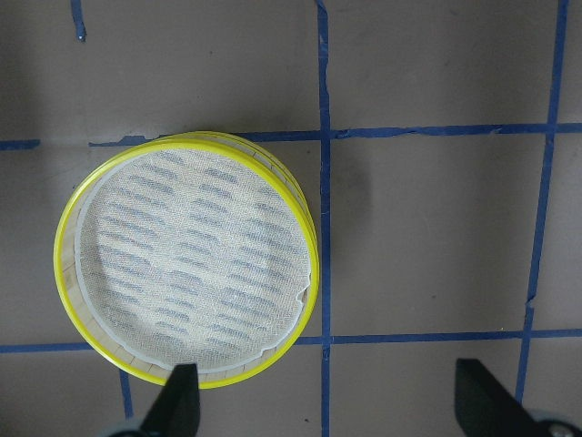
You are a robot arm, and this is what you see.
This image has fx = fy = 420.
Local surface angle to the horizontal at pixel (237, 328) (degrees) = 6
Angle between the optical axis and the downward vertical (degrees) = 14
